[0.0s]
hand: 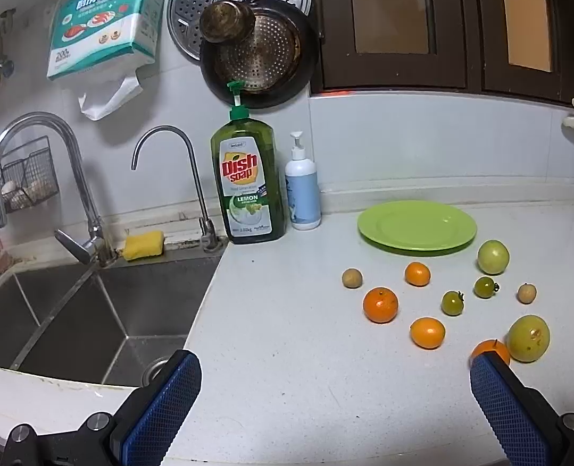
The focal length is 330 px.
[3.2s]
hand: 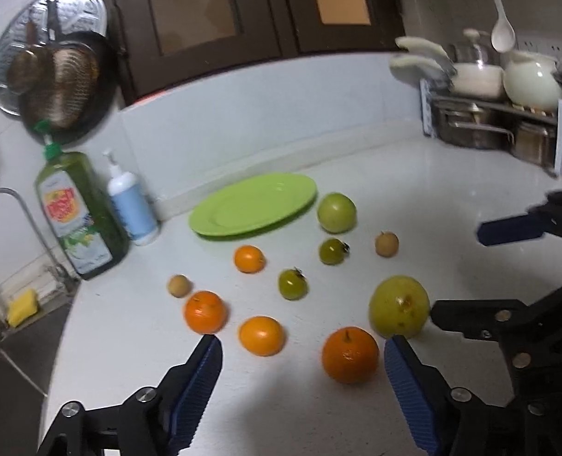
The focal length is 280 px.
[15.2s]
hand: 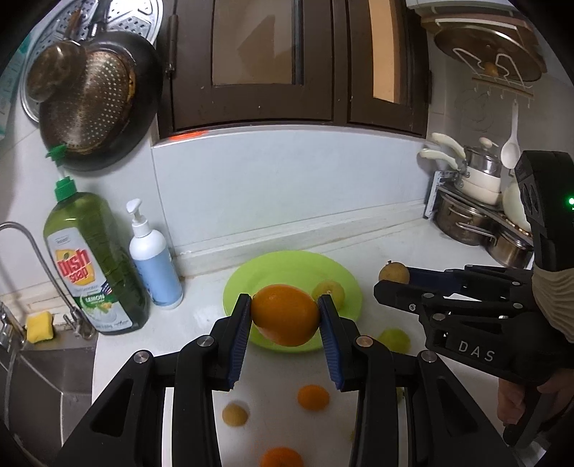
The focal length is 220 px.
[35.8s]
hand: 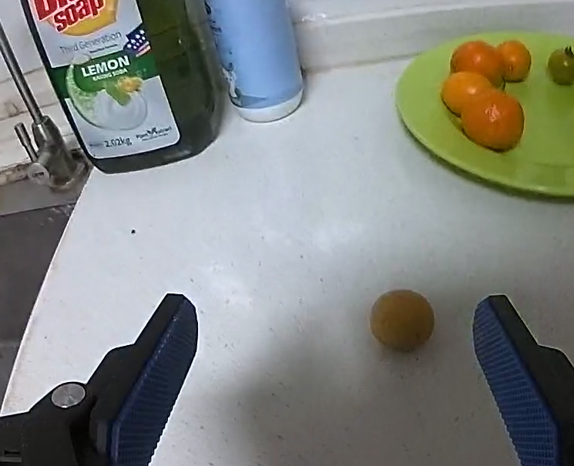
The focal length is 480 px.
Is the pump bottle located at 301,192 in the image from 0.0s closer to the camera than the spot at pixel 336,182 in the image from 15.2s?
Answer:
no
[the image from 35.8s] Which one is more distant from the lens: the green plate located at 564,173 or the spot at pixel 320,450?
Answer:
the green plate located at 564,173
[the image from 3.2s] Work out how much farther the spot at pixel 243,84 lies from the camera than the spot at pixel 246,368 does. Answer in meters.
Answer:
approx. 0.312 metres
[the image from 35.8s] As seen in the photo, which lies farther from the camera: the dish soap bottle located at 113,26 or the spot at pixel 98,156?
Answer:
the spot at pixel 98,156
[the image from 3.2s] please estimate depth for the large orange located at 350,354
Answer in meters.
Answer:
approx. 0.164 metres
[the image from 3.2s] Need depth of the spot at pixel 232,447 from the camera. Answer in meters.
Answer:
approx. 0.150 metres
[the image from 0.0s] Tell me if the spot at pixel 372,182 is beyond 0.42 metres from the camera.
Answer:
yes
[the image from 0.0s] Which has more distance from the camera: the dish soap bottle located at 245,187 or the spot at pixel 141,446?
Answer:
the dish soap bottle located at 245,187
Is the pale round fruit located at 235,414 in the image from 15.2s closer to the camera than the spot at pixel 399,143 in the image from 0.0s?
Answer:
yes
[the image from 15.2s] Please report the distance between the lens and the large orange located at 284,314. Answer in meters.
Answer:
approx. 0.101 metres
